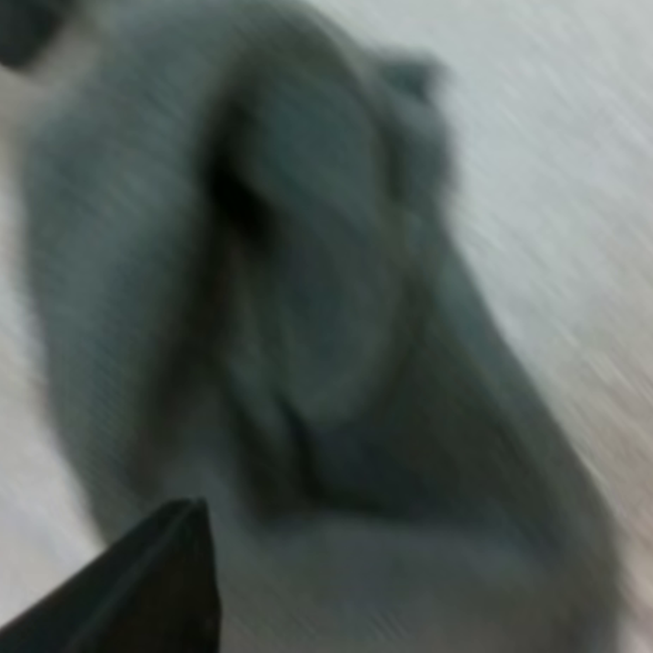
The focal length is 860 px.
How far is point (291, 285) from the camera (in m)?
0.260
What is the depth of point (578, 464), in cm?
27.2
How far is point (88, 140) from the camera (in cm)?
27.6
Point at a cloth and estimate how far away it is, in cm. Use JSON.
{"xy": [325, 330], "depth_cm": 26.4}
